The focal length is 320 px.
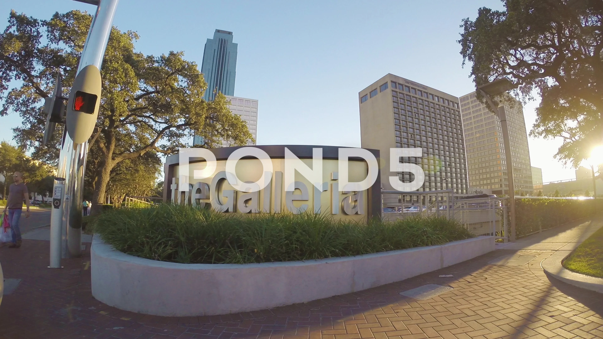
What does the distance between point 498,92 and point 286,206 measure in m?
7.02

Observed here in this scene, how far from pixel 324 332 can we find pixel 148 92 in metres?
17.0

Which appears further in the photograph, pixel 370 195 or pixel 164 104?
pixel 164 104

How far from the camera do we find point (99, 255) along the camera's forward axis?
13.5ft

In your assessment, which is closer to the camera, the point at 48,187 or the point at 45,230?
the point at 45,230

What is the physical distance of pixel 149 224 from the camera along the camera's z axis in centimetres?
474

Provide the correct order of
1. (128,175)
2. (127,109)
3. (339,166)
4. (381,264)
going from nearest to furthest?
1. (381,264)
2. (339,166)
3. (127,109)
4. (128,175)

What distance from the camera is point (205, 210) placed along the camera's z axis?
556 centimetres

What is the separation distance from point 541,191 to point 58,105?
85.1 metres

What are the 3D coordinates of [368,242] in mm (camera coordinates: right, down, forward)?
(1085, 1181, 5156)

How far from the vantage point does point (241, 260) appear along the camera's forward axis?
394 cm

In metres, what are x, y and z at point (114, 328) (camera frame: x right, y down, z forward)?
(-1.91, 1.63, 3.26)

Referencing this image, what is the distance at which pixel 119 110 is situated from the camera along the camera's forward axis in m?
13.7

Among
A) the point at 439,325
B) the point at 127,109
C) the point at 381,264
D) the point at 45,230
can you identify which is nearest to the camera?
the point at 439,325

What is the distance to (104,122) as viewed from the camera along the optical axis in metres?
17.0

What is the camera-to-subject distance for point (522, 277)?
5.12m

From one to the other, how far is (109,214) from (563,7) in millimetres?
14845

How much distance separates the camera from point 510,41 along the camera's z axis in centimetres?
1190

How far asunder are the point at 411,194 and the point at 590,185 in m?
94.5

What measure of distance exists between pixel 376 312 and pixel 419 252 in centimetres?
210

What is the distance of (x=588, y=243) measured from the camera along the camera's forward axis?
6914mm

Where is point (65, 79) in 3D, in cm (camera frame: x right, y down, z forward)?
(-1032, -392, 1392)
